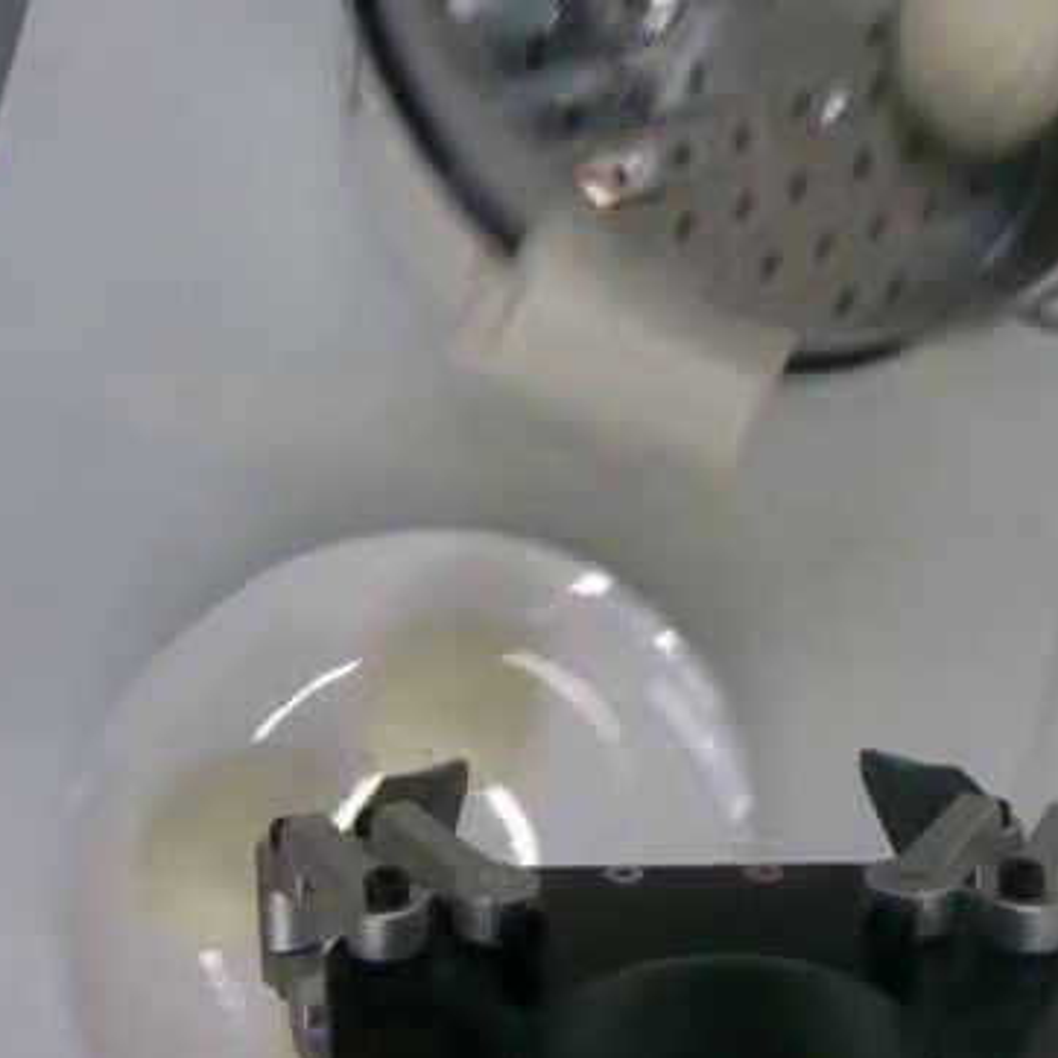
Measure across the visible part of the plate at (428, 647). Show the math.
Actual span ≈ 28.8 cm
Edges: (68, 929), (673, 629)
Apparent span = sqrt((673 - 68)^2 + (929 - 629)^2) = 675 px
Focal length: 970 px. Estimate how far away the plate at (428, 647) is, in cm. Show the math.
Depth = focal length * actual span / apparent span = 970 * 28.8 / 675 = 41.4 cm
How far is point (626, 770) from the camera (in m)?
0.478
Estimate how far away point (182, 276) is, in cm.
42.0
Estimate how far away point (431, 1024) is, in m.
0.132
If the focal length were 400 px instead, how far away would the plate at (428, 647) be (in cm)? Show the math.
Depth = focal length * actual span / apparent span = 400 * 28.8 / 675 = 17.1 cm
